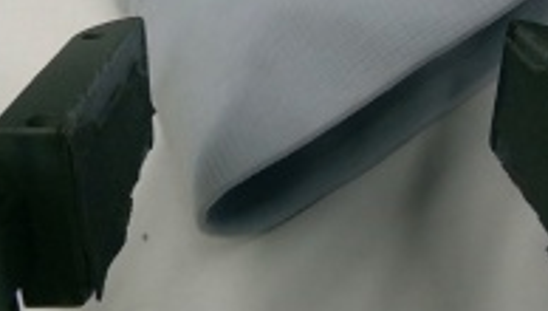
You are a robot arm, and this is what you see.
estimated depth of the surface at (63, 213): 7.7 centimeters.
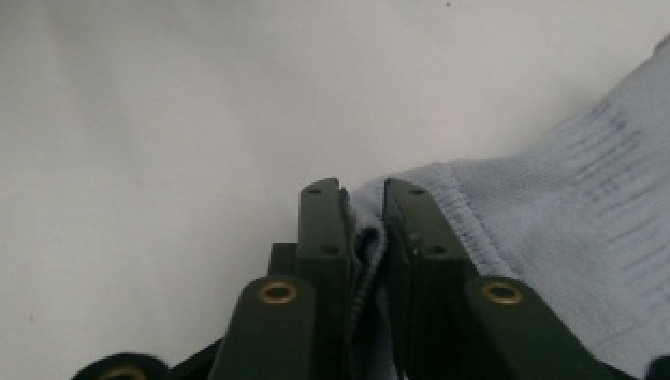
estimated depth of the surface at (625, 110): 9.9 centimeters.
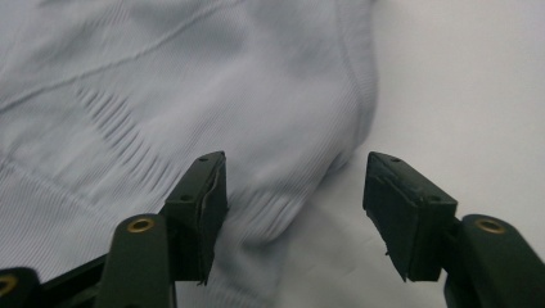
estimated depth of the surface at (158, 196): 12.9 centimeters.
